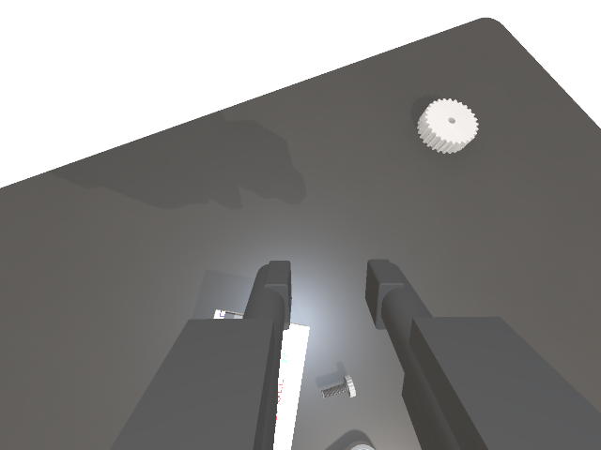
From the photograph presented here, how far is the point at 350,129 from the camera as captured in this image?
0.789 feet

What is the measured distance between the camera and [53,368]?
0.170m

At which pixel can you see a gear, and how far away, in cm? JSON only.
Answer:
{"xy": [447, 126], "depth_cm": 23.1}

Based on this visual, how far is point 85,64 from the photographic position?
0.242 meters

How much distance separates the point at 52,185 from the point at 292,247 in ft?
0.612

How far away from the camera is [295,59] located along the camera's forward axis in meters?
0.261

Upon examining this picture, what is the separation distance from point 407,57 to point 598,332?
0.916ft

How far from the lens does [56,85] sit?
233 mm

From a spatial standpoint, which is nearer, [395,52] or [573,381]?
[573,381]

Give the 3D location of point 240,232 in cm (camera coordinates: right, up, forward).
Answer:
(-4.5, -0.5, 20.5)

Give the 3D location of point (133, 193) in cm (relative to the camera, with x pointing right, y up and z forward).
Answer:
(-12.7, 2.4, 20.8)

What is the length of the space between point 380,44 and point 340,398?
31.5 cm

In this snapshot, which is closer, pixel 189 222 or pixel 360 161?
pixel 189 222

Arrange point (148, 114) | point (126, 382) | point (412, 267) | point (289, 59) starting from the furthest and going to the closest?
point (289, 59) > point (148, 114) > point (412, 267) > point (126, 382)

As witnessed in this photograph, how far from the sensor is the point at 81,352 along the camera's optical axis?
0.173 meters

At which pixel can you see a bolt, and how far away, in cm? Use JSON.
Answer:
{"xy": [341, 388], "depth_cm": 17.1}

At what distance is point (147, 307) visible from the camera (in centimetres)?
18.4

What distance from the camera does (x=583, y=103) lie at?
10.65 inches

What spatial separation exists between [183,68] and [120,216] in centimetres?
14.5
